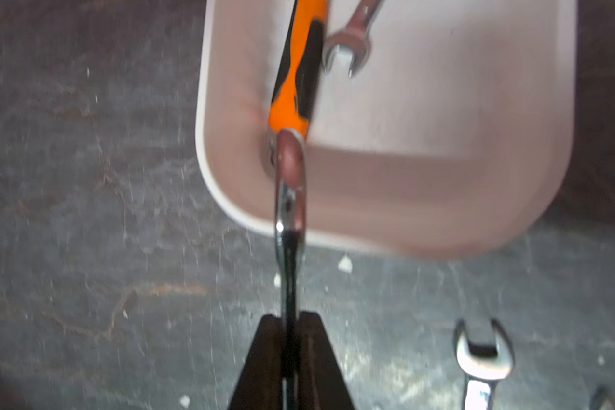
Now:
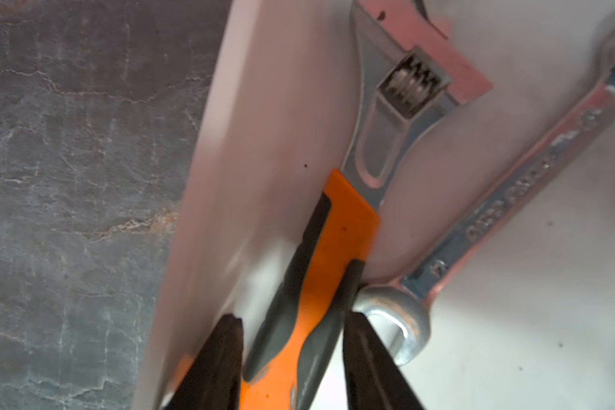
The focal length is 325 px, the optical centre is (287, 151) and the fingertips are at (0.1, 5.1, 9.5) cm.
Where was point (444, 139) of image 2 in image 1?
out of view
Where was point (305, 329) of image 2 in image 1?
[295, 64]
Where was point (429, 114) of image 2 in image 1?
out of view
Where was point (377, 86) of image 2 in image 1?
out of view
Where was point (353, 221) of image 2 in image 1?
[310, 1]
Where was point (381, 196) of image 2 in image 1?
out of view
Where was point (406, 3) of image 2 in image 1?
out of view
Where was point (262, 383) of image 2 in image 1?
[278, 101]
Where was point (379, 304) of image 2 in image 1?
[336, 45]
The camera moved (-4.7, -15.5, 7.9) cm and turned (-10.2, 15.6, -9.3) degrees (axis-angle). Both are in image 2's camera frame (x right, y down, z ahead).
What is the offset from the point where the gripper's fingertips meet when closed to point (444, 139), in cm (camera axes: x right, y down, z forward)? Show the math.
Same point in image 1: out of view, so can't triangulate
Estimated depth ≈ 12.3 cm
Right of the camera = (x - centre x) · depth / focal length = (444 - 287) · 12.3 / 325 = 5.9 cm
Down from the camera = (y - centre y) · depth / focal length = (139 - 151) · 12.3 / 325 = -0.5 cm
Offset = (right, down, depth) - fingertips = (5.9, -0.5, 12.3) - (0.1, 5.1, 9.5) = (5.8, -5.6, 2.8) cm
Between the fingers? no
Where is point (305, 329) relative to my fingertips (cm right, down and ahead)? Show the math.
Same point in image 1: (295, 64)
Lens distortion: small
Without the rotation = (295, 64) rotated by (10.2, -15.6, 9.3) degrees = (223, -10)
Shift in y = -10 - 329 = -339 px
Pixels from centre = -10 - 151 = -161 px
Depth = (focal length · move down - pixels from centre · move ahead) / shift = (325 · (-15.5) - (-161) · 7.9) / (-339) = (-5037.5 - (-1271.9)) / (-339) = -3765.6 / (-339) = 11.1 cm
Right of the camera ≈ 0.6 cm
Down from the camera ≈ 5.7 cm
Offset = (right, down, depth) - fingertips = (0.6, 5.7, 11.1) - (0.1, 5.1, 9.5) = (0.5, 0.6, 1.6) cm
Between the fingers? maybe
